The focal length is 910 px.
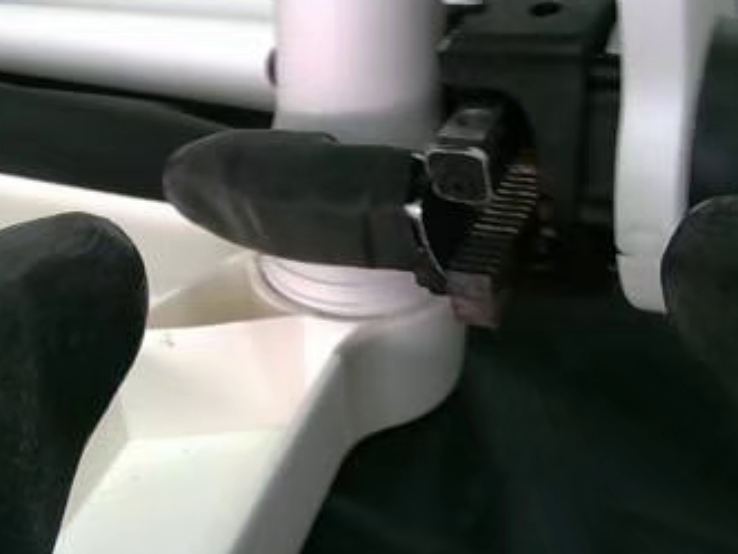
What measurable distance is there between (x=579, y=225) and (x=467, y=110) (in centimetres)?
3.0

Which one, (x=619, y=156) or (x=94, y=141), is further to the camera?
(x=94, y=141)

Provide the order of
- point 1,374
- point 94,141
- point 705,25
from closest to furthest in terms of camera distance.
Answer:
point 1,374 < point 705,25 < point 94,141

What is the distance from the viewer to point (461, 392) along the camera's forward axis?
25.3 centimetres

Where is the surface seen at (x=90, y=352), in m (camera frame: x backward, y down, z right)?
(-0.085, 0.007, -0.026)

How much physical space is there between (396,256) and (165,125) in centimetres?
17.9

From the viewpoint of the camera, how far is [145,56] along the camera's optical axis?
13.51 inches

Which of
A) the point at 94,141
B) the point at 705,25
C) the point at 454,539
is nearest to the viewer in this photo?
the point at 705,25

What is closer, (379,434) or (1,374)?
(1,374)

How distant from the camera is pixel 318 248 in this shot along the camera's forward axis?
7.40 inches

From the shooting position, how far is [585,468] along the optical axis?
9.11 inches

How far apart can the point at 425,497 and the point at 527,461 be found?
0.028 metres

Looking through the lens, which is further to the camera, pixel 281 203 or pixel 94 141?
pixel 94 141

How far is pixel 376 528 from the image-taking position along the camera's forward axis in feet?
0.726

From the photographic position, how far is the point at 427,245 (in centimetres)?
17.3

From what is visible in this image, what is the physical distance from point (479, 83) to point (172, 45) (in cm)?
20.1

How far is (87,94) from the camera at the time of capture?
0.356m

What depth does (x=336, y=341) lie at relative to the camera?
0.214m

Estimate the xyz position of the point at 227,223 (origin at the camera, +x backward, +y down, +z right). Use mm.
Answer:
(-198, -12, -31)

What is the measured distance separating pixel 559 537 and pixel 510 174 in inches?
3.58

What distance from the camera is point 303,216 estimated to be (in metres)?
0.184

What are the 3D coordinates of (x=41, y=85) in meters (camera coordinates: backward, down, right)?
(-0.374, -0.081, -0.140)

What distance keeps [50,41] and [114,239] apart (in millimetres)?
298
